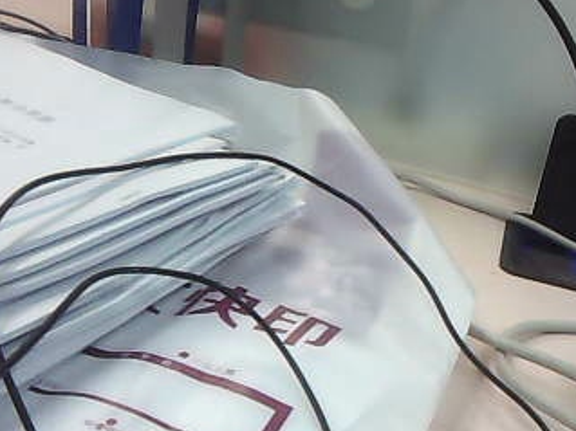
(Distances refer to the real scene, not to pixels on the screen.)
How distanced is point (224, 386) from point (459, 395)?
0.128 metres

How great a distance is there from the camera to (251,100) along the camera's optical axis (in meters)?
0.514

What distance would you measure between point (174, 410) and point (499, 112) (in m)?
0.418

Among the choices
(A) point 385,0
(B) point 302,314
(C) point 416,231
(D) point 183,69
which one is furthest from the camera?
(A) point 385,0

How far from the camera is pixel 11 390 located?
28.8 centimetres

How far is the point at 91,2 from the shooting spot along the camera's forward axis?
1.889 feet

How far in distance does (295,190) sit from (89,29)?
22.0 cm

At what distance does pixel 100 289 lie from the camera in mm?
339

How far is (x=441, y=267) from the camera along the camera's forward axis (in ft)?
1.371

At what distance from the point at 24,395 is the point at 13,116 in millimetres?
166

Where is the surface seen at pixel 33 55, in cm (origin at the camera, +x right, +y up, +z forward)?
(-14.6, 9.2, 52.1)

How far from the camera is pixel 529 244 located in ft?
1.884

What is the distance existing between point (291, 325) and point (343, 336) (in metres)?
0.025

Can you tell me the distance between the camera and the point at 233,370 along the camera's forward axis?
345 millimetres

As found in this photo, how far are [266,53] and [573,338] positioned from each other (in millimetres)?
353

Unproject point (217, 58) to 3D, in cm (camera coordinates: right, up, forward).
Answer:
(-5.2, 11.8, 65.7)

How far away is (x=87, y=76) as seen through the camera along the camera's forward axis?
49.9 centimetres

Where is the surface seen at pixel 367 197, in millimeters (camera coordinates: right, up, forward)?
(44, 10, 462)

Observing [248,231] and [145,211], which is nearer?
[145,211]

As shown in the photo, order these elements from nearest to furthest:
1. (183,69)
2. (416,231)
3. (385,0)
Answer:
(416,231), (183,69), (385,0)

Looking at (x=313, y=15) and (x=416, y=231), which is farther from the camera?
(x=313, y=15)

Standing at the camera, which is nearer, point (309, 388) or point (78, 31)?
point (309, 388)

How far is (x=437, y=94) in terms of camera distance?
0.658 meters
